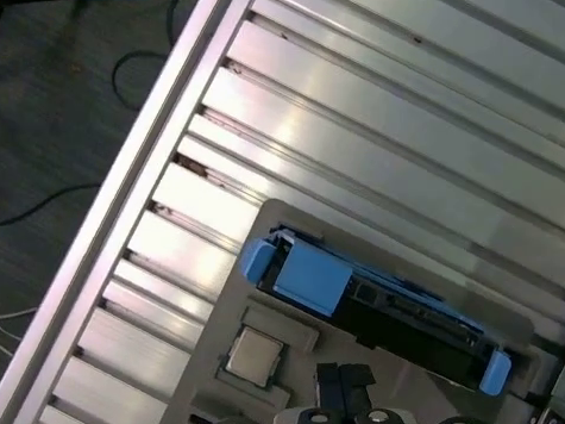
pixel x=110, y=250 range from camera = 36 cm
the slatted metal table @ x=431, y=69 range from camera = 35 cm
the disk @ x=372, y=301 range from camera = 19 cm
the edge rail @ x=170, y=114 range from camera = 36 cm
